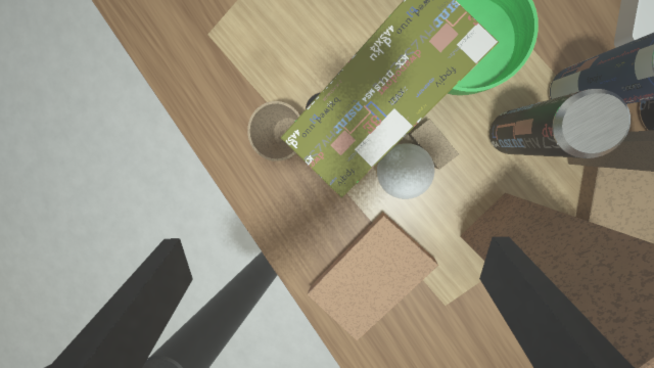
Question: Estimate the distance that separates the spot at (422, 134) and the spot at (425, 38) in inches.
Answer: 8.0 inches

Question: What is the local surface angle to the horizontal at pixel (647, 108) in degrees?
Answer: 90 deg

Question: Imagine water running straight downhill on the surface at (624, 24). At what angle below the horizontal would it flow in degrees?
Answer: 90 deg

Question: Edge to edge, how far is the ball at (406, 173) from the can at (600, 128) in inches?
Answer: 3.0 inches

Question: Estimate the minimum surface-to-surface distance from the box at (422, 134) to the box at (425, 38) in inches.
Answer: 0.5 inches

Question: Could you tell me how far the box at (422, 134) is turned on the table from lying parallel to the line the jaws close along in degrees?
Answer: 51 deg

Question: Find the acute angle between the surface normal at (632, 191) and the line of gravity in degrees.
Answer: 0 deg

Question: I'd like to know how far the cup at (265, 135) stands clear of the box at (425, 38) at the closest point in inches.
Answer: 1.0 inches

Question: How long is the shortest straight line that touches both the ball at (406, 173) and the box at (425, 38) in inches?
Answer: 0.3 inches

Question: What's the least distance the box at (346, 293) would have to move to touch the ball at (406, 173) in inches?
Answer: 1.2 inches

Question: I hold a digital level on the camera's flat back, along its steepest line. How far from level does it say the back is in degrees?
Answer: 12 deg

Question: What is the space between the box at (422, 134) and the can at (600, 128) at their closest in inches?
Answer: 1.7 inches

